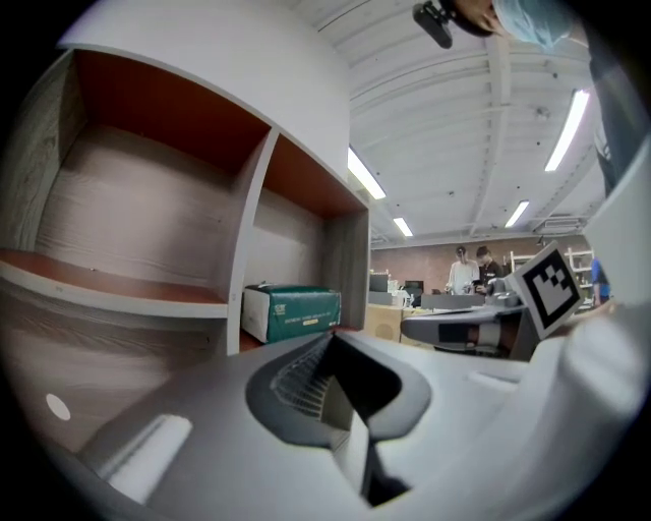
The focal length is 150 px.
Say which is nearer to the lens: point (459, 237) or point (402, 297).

Point (402, 297)

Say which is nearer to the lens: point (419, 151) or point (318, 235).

Point (318, 235)

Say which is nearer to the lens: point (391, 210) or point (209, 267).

Point (209, 267)

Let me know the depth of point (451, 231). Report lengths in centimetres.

373 cm

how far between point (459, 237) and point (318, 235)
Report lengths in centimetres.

507 cm

